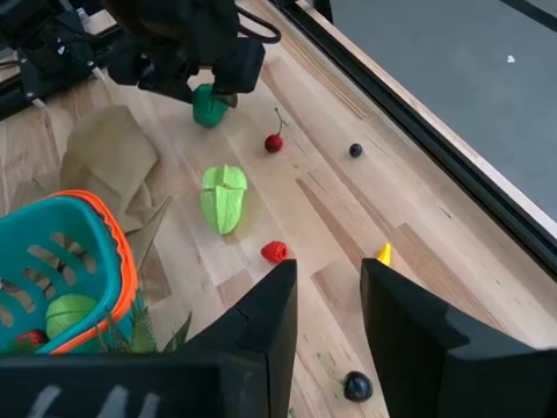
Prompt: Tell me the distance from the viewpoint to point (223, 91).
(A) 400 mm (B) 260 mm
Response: (A) 400 mm

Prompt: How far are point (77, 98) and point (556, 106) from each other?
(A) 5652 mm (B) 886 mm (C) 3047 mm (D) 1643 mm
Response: (D) 1643 mm

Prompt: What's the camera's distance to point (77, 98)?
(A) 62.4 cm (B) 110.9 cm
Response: (A) 62.4 cm

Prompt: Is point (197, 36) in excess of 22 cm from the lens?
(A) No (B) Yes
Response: (B) Yes

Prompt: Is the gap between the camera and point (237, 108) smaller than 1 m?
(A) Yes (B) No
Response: (A) Yes

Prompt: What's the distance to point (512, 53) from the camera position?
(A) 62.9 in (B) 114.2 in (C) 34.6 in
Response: (A) 62.9 in

